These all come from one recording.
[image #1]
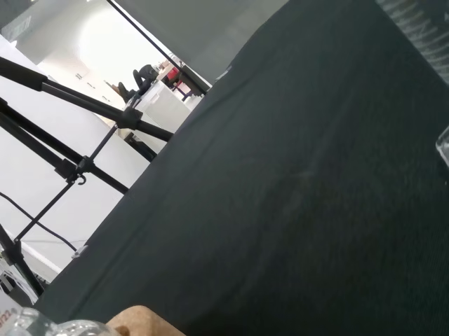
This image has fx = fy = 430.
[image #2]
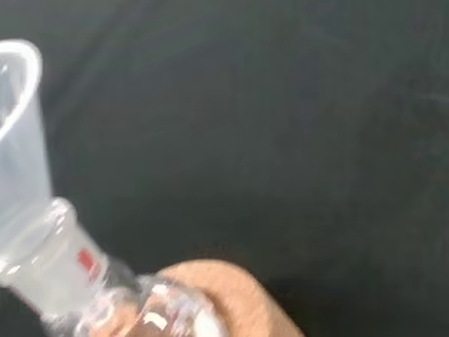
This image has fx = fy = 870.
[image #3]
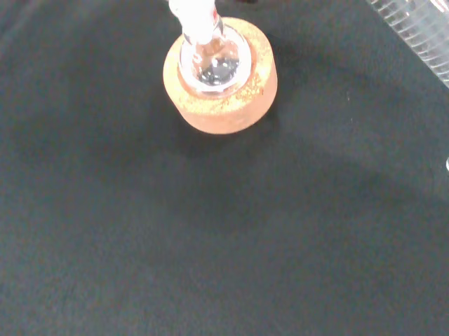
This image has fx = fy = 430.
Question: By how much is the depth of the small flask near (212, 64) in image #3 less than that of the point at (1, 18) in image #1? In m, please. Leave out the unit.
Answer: 7.19

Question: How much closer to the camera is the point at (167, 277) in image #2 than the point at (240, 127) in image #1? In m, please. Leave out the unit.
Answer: 0.16

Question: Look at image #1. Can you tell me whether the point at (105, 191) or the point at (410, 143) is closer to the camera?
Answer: point at (410, 143)

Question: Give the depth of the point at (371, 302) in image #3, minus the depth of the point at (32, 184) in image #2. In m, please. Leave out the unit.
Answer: 0.04

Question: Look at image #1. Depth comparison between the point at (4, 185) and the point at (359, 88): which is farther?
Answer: point at (4, 185)

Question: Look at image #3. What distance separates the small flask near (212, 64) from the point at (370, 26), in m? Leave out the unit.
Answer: 0.13

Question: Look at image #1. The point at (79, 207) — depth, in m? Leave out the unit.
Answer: 2.38

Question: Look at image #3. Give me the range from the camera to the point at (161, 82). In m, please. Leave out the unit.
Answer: 0.34

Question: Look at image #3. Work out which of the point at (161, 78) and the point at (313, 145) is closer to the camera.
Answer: point at (313, 145)

